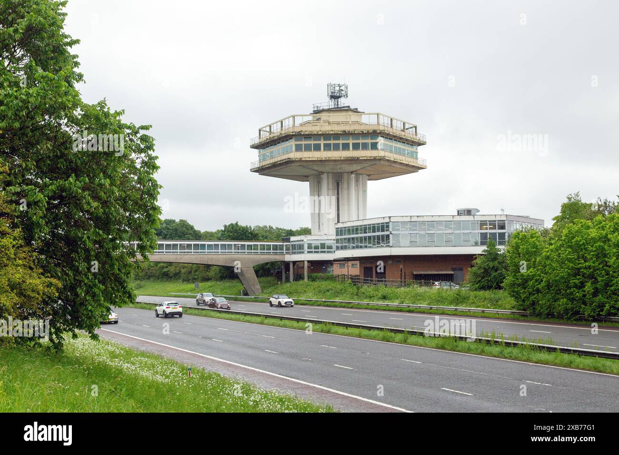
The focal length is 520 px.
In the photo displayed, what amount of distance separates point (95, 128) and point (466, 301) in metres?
37.9

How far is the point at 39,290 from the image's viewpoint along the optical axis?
48.3 ft

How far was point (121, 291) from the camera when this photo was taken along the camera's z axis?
1895cm

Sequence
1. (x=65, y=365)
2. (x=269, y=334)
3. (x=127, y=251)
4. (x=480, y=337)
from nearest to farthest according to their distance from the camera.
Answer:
(x=65, y=365), (x=127, y=251), (x=480, y=337), (x=269, y=334)

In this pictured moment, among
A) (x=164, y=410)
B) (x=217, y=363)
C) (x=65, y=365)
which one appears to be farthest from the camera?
(x=217, y=363)

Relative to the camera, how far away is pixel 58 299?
17672 millimetres

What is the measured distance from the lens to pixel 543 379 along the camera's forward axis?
18.1 meters

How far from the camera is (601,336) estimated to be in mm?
28609

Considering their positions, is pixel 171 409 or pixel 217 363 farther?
pixel 217 363

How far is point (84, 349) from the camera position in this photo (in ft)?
71.9

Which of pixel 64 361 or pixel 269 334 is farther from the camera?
pixel 269 334

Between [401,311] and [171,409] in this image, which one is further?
[401,311]

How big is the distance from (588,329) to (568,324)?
9.38ft

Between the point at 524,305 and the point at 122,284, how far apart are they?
31.1 metres

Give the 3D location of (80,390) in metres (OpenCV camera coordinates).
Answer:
(-5.42, 3.87, 12.38)

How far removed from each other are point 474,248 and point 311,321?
33834 millimetres

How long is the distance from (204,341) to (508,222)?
47.6m

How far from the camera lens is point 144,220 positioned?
62.1 feet

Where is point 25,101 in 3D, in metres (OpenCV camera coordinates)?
(-8.36, -3.71, 15.38)

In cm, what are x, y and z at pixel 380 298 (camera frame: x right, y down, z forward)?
(760, 760, 5616)

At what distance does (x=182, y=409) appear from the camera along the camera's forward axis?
39.6ft

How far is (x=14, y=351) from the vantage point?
1614 cm
